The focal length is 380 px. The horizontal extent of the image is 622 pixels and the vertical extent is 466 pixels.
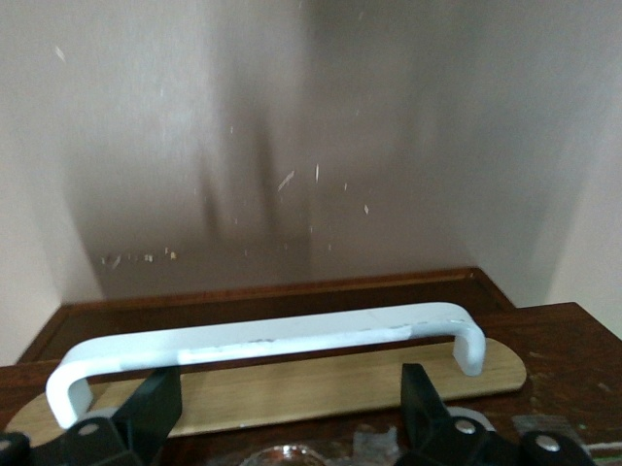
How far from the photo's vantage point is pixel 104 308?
0.959ft

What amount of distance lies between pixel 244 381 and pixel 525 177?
254 mm

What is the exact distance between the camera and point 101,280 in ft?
0.94

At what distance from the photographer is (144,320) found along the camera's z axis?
0.917 ft

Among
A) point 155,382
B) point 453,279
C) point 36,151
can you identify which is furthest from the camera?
point 453,279

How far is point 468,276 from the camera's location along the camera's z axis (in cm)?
31.6

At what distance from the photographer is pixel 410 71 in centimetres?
24.2

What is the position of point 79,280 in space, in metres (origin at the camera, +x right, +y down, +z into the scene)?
(-0.179, 0.033, 0.285)

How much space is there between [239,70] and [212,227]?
111 mm

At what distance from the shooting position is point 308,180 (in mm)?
269

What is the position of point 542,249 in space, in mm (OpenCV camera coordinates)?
(197, 10, 323)

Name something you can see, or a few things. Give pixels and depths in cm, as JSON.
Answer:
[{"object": "handle", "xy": [273, 340], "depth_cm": 13.6}]

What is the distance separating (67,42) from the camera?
8.35 inches

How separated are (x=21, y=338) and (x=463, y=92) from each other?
1.270 feet

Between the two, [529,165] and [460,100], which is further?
[529,165]

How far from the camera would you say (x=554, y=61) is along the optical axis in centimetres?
25.0

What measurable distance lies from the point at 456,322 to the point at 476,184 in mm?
170

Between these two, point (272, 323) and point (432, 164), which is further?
point (432, 164)
